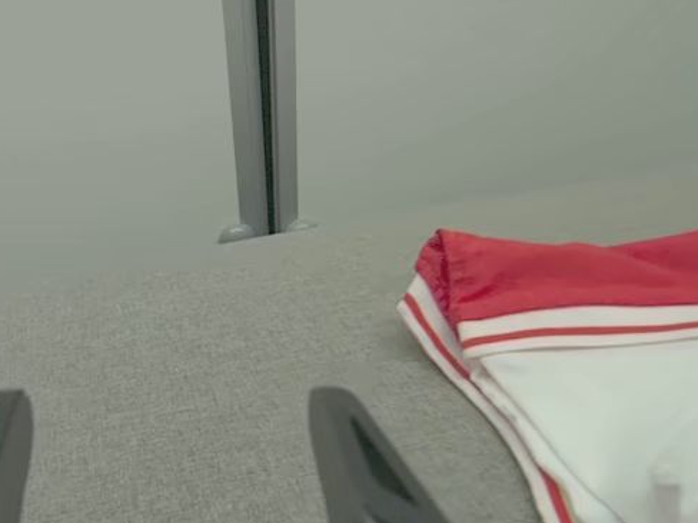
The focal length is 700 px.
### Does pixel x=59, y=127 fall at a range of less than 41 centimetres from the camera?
No

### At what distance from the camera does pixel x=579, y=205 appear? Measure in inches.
17.7 inches or so.

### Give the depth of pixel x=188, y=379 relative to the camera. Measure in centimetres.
About 27.3 centimetres from the camera.

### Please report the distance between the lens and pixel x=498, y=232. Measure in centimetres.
40.4 centimetres or so.

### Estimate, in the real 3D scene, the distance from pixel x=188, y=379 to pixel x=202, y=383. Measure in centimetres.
Close to 0.8 centimetres.

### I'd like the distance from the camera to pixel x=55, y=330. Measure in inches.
12.4 inches or so.

